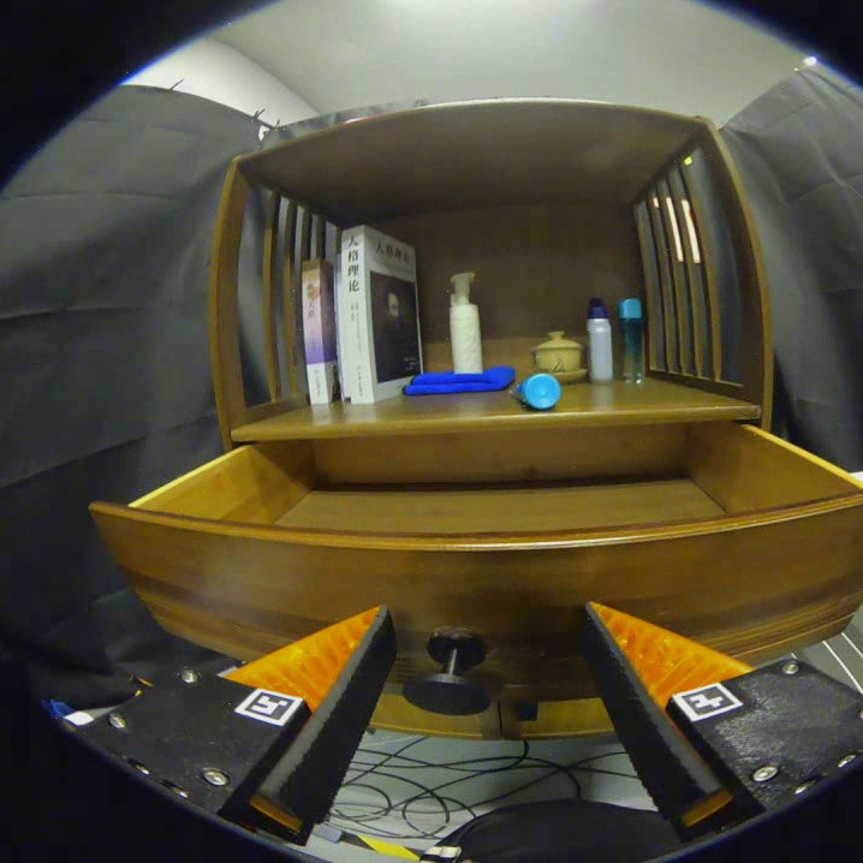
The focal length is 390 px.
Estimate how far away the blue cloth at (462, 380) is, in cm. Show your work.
Real size: about 14.8 cm
Opposite edges: (407, 385), (514, 376)
Size in the image = sqrt((514 - 407)^2 + (385 - 376)^2) = 107 px
Depth = focal length * real size / size in the image = 390 * 14.8 / 107 = 53.9 cm
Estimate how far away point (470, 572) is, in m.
0.144
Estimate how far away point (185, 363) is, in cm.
76.6
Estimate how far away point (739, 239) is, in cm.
26.8
